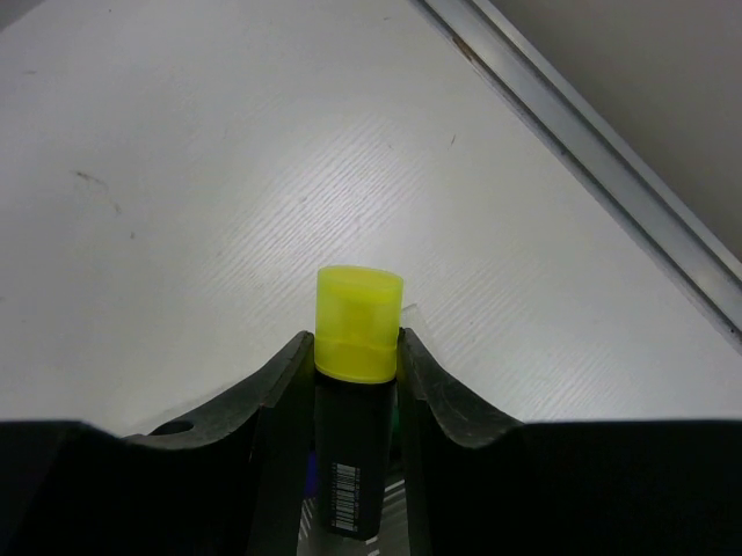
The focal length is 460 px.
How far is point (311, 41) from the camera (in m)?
0.330
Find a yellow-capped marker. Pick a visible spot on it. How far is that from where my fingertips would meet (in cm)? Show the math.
Where the fingertips would meet: pixel (357, 340), depth ≈ 14.9 cm
Yellow-capped marker: pixel (359, 300), depth ≈ 13.4 cm
Ahead = object depth − fingertip depth = 13.4 − 14.9 = -1.5 cm
Right of the fingertips ≈ 0.1 cm
Down from the fingertips ≈ -1.4 cm
Straight-line distance = √(ahead² + right² + down²) = √((-1.5)² + 0.1² + (-1.4)²) = 2.1 cm
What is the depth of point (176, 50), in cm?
32.1
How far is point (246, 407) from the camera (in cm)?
8.5
